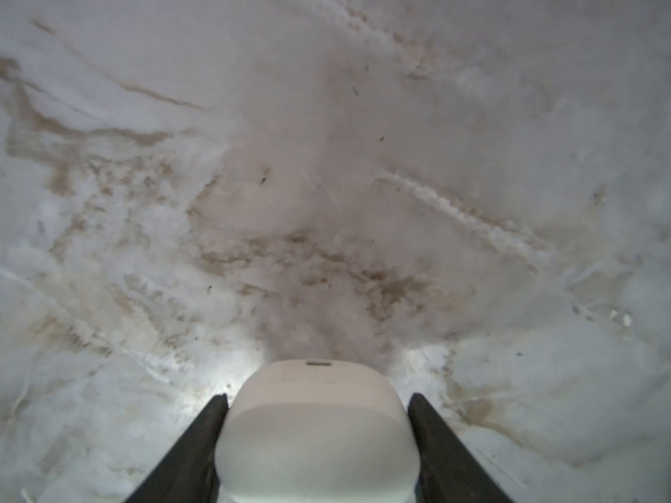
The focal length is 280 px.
1. Depth of the white case at (316, 440) from the viewer? A rough figure will do.
7 centimeters
2. In this photo, does point (28, 154) lie less than 20 centimeters from the point the shot was taken from? Return a boolean.
true
3. please estimate depth for point (447, 81)
A rough figure will do.
9 centimeters
4. How much is the distance from point (522, 147) to the white case at (316, 440)? A rough figure will do.
11 centimeters
5. Estimate, in the real 3D scene, the distance from point (28, 154) to point (54, 333). A rough figure will do.
7 centimeters
